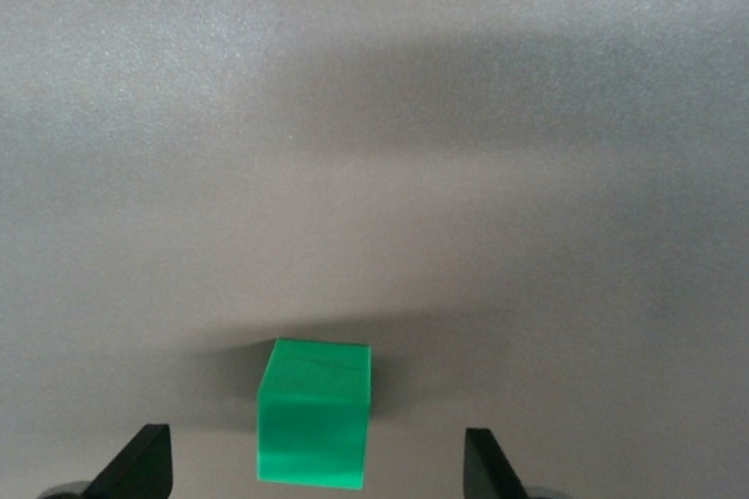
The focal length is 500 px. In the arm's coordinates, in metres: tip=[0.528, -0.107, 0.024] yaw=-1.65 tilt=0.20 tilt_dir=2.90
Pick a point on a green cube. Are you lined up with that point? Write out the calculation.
Green cube: pixel (314, 412)
Going straight down, the gripper lands at: (318, 458)
Offset right in the picture ≈ 0.001 m
Offset up in the picture ≈ 0.025 m
Picture right, in the arm's axes = (cos(yaw), sin(yaw)) = (cos(-1.65), sin(-1.65)) = (-0.079, -0.997)
Picture up, in the arm's axes = (-sin(yaw), cos(yaw)) = (0.997, -0.079)
Move = offset right * picture right + offset up * picture up = 0.001 * (-0.079, -0.997) + 0.025 * (0.997, -0.079) = (0.025, -0.003) m
New position = tip + move = (0.528, -0.107) + (0.025, -0.003) = (0.553, -0.110) m
Length of the move = sqrt(0.025^2 + (-0.003)^2) = 0.025 m
Lined up (within 0.02 m)? 0.025 >= 0.02, so no
